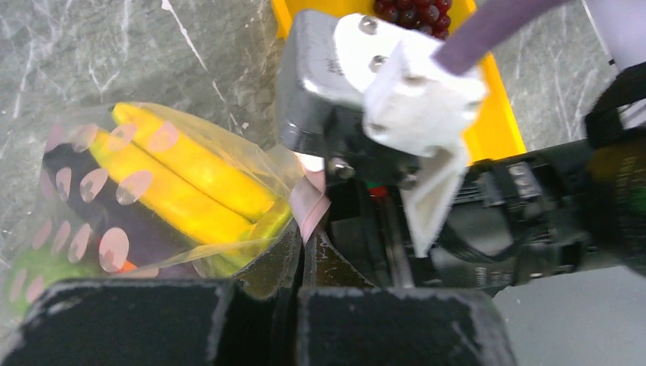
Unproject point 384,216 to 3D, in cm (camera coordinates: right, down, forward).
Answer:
(2.4, 1.2, 12.6)

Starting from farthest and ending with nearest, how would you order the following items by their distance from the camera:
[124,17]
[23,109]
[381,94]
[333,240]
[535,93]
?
[535,93], [124,17], [23,109], [333,240], [381,94]

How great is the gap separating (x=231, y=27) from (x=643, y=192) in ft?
1.32

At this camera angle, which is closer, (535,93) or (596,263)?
(596,263)

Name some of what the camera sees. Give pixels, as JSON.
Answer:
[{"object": "pale pink zipper", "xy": [308, 203]}, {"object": "zip-top bag", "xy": [251, 157]}, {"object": "yellow bananas", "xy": [179, 172]}, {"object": "purple eggplant", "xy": [84, 203]}]

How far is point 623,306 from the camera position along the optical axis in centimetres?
53.5

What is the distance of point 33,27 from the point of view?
0.34 meters

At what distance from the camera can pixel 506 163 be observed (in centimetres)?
14.0

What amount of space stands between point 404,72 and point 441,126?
1.7 centimetres

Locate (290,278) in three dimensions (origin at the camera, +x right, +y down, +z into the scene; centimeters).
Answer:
(-0.8, 2.3, 8.0)

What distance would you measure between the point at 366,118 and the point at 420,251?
0.202 ft

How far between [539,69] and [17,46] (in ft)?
2.23

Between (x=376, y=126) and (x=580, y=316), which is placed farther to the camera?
(x=580, y=316)

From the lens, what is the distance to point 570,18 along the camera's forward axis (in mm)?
533

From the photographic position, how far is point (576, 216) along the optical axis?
0.13 m

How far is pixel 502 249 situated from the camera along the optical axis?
0.13 meters

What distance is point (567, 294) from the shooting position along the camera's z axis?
505 mm

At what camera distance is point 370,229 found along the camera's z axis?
0.12m
